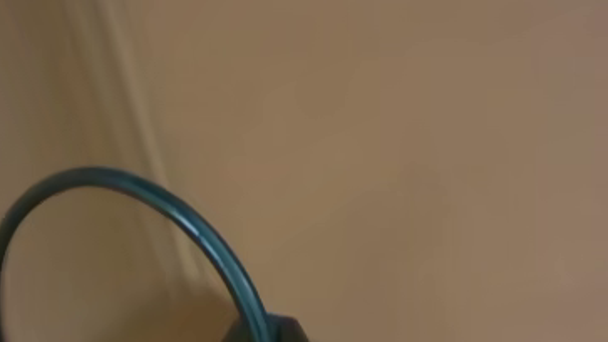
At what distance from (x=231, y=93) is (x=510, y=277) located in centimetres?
23.8

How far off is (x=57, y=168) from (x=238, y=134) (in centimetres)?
20.1

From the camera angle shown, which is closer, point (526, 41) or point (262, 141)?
point (526, 41)

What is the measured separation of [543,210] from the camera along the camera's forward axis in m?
0.29

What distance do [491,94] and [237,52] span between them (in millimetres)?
194

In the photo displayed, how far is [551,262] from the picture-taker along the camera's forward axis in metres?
0.31

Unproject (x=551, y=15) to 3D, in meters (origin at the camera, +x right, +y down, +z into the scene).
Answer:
(0.109, -0.069, 0.244)

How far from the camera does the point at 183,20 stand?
42.7cm

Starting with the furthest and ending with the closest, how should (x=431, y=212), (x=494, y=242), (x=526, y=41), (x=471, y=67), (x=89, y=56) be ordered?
(x=89, y=56)
(x=431, y=212)
(x=494, y=242)
(x=471, y=67)
(x=526, y=41)

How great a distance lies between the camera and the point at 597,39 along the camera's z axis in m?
0.24

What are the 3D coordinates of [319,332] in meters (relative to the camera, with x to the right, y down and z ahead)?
(0.013, 0.145, 0.498)

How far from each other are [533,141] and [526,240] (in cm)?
6.2

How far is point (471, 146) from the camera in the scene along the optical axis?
305mm

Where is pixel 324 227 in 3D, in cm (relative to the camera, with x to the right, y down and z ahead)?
(1.5, 4.3, 42.7)

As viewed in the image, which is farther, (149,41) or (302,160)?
(149,41)

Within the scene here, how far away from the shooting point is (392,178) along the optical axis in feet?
1.17

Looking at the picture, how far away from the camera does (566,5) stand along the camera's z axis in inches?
9.40

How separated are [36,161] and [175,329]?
0.24 metres

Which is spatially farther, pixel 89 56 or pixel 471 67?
pixel 89 56

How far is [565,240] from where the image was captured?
0.966ft

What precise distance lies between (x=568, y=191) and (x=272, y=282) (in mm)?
293

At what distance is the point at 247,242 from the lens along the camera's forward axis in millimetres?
508

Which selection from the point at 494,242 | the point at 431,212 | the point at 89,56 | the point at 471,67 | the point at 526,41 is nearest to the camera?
the point at 526,41
